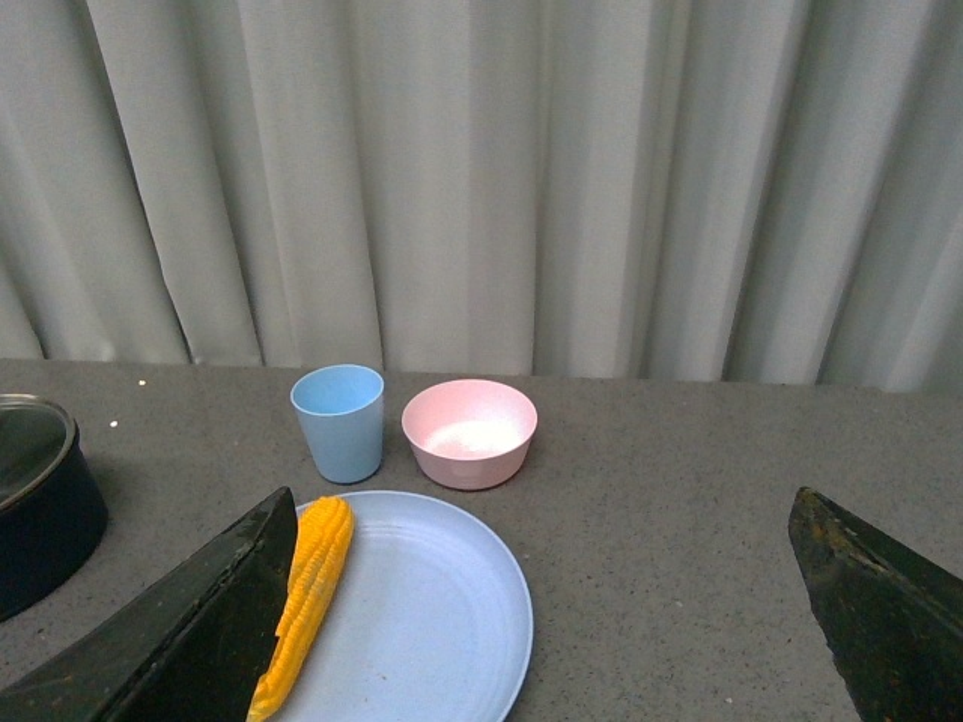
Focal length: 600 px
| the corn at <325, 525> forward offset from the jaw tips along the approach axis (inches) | 9.3 |
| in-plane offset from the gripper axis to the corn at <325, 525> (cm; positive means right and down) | (-12.0, 24.0) |
